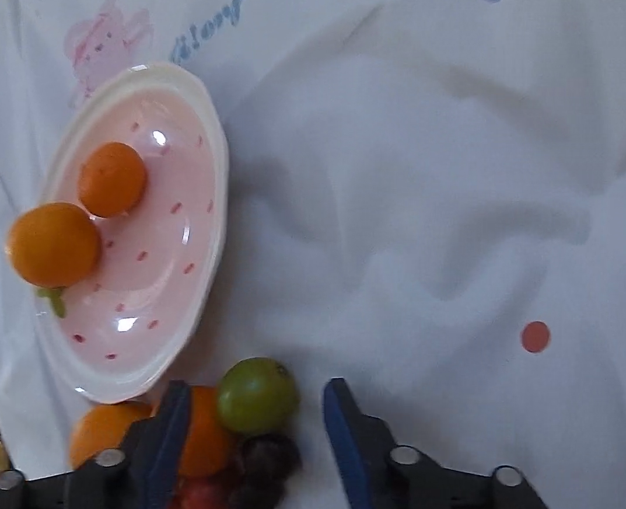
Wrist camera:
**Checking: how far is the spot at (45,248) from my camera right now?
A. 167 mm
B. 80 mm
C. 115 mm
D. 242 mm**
A

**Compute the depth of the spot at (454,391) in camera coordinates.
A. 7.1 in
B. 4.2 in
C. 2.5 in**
B

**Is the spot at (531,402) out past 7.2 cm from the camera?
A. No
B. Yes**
B

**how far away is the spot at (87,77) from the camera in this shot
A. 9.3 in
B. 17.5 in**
A

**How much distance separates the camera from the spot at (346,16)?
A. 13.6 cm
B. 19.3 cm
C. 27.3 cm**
A

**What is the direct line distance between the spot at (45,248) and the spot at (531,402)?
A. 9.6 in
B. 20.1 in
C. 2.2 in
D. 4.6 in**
A

